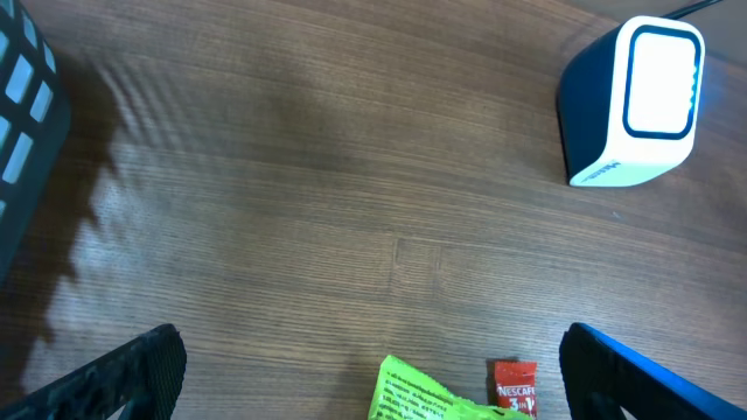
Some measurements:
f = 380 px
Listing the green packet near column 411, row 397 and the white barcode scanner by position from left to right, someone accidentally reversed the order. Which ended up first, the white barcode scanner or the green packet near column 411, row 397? the white barcode scanner
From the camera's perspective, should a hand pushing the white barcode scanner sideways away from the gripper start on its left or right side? left
